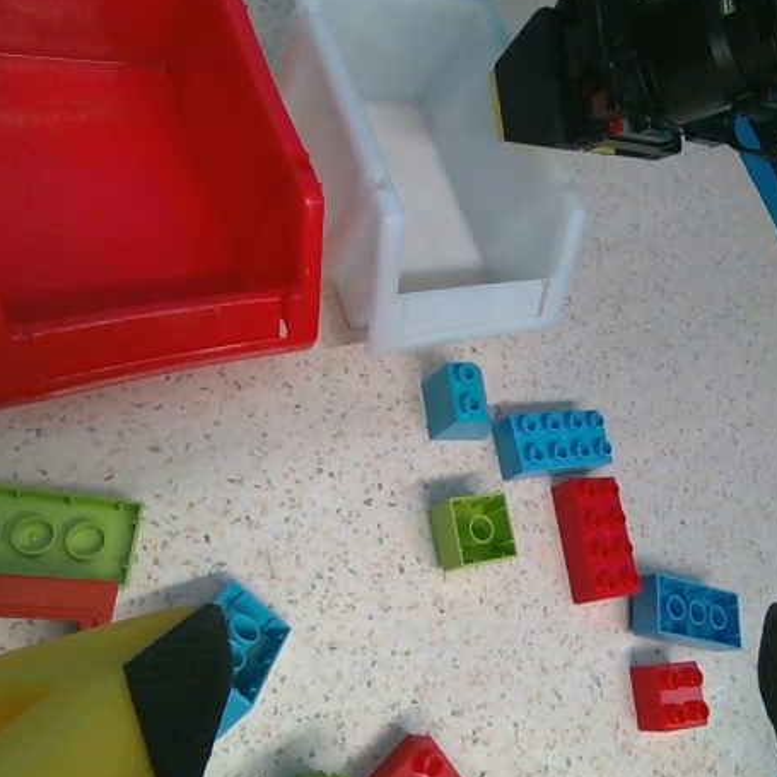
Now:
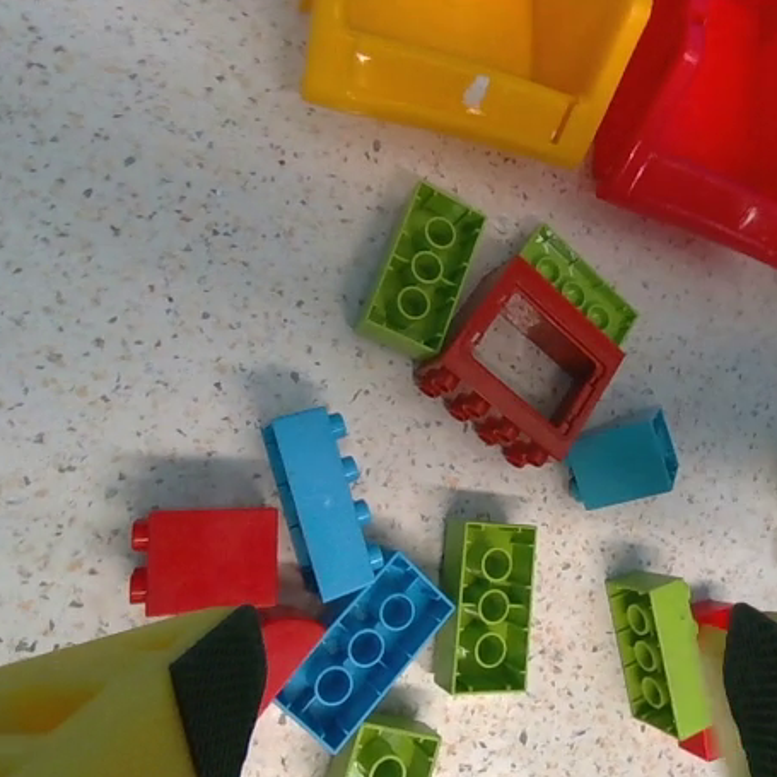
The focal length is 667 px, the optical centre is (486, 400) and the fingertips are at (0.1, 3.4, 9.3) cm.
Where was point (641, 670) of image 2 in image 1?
out of view
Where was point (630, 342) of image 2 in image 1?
[164, 527]
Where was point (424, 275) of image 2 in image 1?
out of view
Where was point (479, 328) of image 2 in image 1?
out of view
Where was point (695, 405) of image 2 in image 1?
[289, 541]
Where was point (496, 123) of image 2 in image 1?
out of view
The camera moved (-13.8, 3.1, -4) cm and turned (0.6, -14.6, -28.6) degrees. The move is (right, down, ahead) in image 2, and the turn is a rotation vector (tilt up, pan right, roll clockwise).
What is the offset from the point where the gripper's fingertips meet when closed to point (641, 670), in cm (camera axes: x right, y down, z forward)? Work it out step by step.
Match in image 1: out of view, so can't triangulate
Depth ≈ 29.7 cm
Right of the camera = (x − centre x) × depth / focal length = (641 − 486) × 29.7 / 667 = 6.9 cm
Down from the camera = (y − centre y) × depth / focal length = (670 − 400) × 29.7 / 667 = 12.0 cm
From the fingertips = (right, down, depth) − fingertips = (6.9, 12.0, 29.7) − (0.1, 3.4, 9.3) = (6.8, 8.6, 20.4) cm
If I closed now, would that point be between the fingertips? no
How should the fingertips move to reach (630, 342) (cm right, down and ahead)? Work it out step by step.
Match in image 1: (164, 527)
Lens distortion: small
Without the rotation = (164, 527) rotated by (-0.6, 14.6, 28.6) degrees = (328, 407)
Disparity in x = 328 − 630 = -302 px
Pixels from centre = 328 − 486 = -158 px
Depth = (focal length × move right − pixels from centre × move ahead) / disparity = (667 × (-13.8) − (-158) × (-4)) / (-302) = (-9204.6 − 632) / (-302) = -9836.6 / (-302) = 32.6 cm
Right of the camera = (x − centre x) × depth / focal length = (630 − 486) × 32.6 / 667 = 7.0 cm
Down from the camera = (y − centre y) × depth / focal length = (342 − 400) × 32.6 / 667 = -2.8 cm
From the fingertips = (right, down, depth) − fingertips = (7.0, -2.8, 32.6) − (0.1, 3.4, 9.3) = (6.9, -6.2, 23.3) cm
If I closed now, would that point be between the fingertips? no
